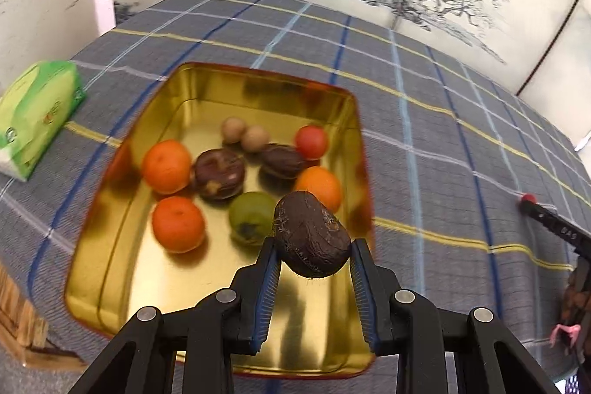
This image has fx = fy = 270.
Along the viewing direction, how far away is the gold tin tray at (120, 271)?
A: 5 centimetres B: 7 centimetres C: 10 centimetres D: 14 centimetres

D: 14 centimetres

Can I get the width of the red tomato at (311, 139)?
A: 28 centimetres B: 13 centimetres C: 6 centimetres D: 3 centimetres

D: 3 centimetres

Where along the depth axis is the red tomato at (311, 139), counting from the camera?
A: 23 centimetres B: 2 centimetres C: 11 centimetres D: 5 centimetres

A: 23 centimetres

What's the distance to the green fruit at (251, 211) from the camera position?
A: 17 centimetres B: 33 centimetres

A: 17 centimetres

